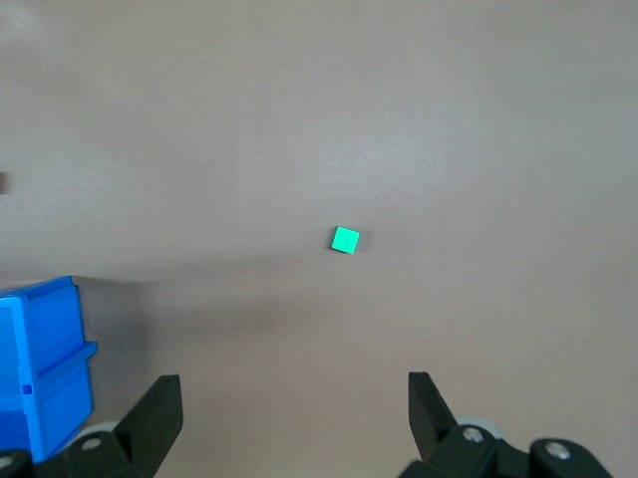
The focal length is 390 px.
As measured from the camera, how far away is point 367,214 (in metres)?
0.64

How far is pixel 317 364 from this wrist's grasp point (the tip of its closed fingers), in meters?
0.53

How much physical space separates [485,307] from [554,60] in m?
0.42

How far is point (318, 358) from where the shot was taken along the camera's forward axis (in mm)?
665

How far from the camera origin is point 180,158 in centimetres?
62.0

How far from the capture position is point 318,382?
0.67 m

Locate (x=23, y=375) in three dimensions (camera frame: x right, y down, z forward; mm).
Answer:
(-374, 170, 479)

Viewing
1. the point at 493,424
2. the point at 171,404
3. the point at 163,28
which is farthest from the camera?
the point at 493,424

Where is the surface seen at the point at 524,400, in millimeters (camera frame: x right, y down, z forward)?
(361, 285, 678)

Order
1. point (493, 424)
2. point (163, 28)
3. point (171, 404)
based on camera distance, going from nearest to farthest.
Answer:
point (171, 404) → point (163, 28) → point (493, 424)

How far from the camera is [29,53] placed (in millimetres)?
595

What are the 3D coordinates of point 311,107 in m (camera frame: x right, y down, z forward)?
(-0.016, -0.213, 0.614)

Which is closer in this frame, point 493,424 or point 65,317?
point 65,317

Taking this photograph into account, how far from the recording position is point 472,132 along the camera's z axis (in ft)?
2.04

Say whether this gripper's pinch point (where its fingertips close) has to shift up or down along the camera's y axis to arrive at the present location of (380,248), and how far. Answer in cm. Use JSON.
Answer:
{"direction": "up", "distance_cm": 4.7}

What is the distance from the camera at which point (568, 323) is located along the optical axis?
66.3 centimetres

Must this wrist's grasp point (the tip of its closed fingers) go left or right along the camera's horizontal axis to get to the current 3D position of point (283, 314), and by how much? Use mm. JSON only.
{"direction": "left", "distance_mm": 53}

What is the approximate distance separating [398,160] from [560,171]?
27.1 cm

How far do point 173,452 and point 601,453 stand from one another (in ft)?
2.52

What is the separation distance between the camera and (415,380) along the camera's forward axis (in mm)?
144

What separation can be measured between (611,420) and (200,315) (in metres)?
0.75

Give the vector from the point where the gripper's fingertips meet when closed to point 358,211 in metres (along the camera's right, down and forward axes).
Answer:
(0.071, -0.107, 0.473)

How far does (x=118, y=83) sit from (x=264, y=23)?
0.818ft

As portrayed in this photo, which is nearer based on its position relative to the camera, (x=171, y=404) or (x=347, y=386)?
(x=171, y=404)

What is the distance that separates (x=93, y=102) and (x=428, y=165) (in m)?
0.55

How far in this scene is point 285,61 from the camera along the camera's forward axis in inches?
23.80
